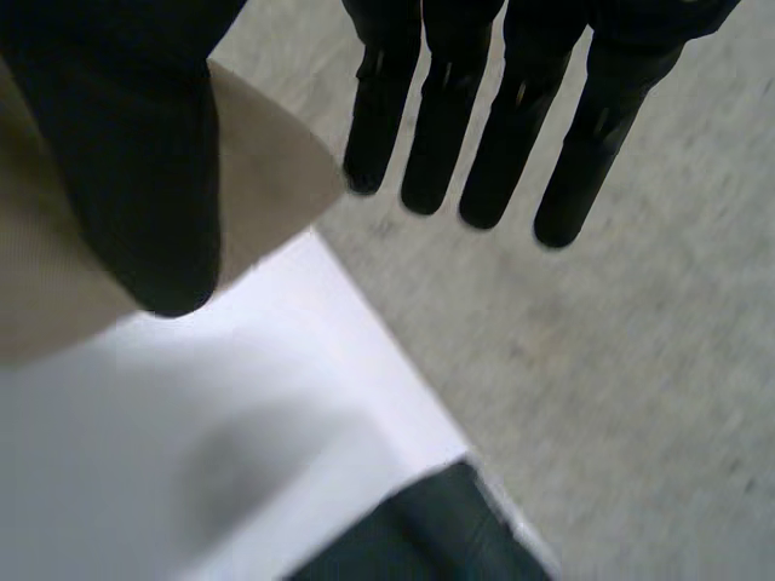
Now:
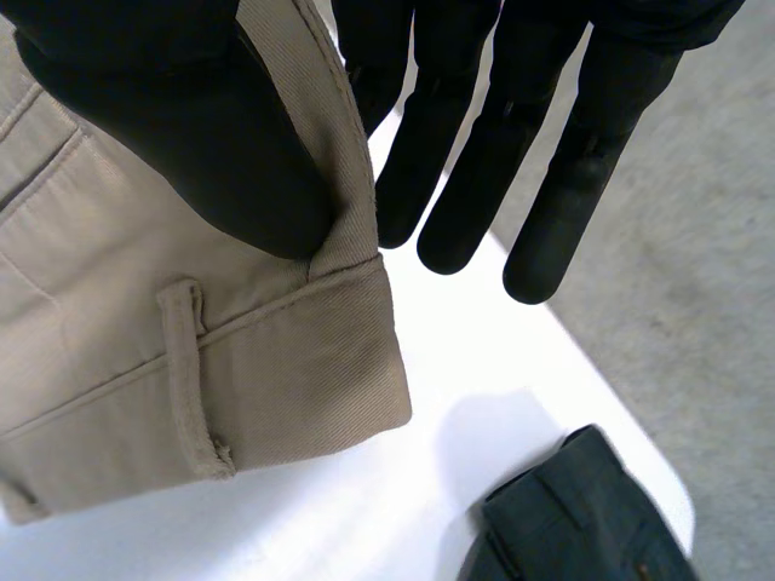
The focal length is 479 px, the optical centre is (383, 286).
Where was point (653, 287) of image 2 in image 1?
[512, 304]
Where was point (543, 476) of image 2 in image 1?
[401, 522]
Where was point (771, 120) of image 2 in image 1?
hidden
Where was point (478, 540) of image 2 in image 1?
out of view
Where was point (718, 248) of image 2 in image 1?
[579, 254]
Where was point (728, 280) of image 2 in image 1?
[591, 291]
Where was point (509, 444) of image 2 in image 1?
[337, 495]
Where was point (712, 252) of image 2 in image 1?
[573, 259]
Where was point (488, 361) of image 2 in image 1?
[309, 371]
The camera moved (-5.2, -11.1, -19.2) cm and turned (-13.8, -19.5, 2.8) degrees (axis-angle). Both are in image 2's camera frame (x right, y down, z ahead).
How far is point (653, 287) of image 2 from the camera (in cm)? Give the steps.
In image 1: (512, 304)
Lens distortion: small
Corrected for the turn = (512, 304) rotated by (13.8, 19.5, -2.8) degrees = (718, 167)
Disparity in y = 167 - 287 = -120 px
Pixels from centre = 167 - 286 = -119 px
Depth = (focal length · move down - pixels from centre · move ahead) / disparity = (479 · (-11.1) - (-119) · (-19.2)) / (-120) = (-5316.9 - 2284.8) / (-120) = -7601.7 / (-120) = 63.3 cm
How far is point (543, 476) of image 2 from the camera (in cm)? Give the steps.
In image 1: (401, 522)
Lens distortion: small
Corrected for the turn = (401, 522) rotated by (13.8, 19.5, -2.8) degrees = (574, 397)
Disparity in y = 397 - 476 = -79 px
Pixels from centre = 397 - 286 = 111 px
Depth = (focal length · move down - pixels from centre · move ahead) / disparity = (479 · (-11.1) - 111 · (-19.2)) / (-79) = (-5316.9 - (-2131.2)) / (-79) = -3185.7 / (-79) = 40.3 cm
